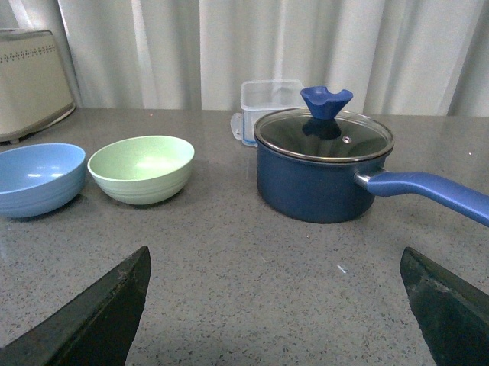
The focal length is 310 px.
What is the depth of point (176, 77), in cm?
73.4
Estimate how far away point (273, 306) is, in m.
0.266
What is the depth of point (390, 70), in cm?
71.3
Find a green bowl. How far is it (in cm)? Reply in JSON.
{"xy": [141, 168], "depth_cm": 45.4}
